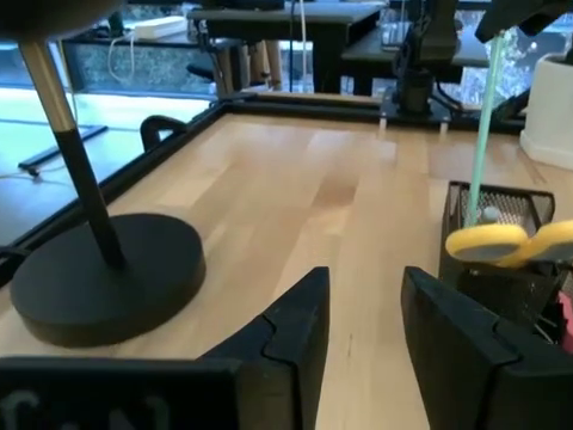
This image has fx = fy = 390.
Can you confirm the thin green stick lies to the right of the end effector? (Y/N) Y.
